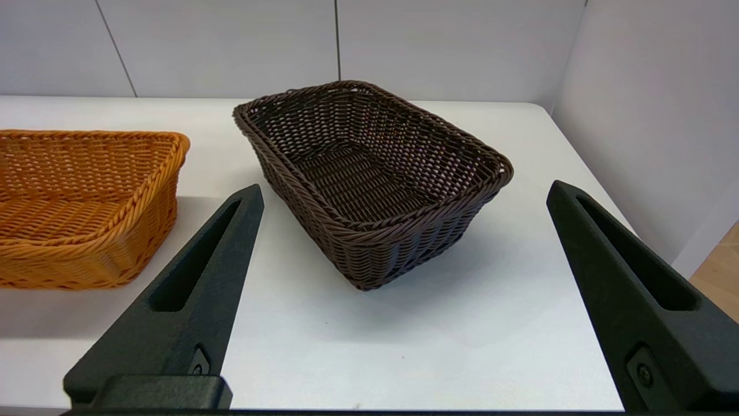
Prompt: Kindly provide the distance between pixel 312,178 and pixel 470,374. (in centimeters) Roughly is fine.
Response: About 30 centimeters.

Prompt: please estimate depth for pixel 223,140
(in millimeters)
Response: About 571 millimeters.

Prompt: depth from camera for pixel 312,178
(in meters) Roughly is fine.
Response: About 0.47 meters.

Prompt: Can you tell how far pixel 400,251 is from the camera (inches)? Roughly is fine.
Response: About 12 inches.

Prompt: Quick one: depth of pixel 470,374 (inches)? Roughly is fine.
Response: About 11 inches.

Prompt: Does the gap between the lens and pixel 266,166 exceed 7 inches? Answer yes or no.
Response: Yes.

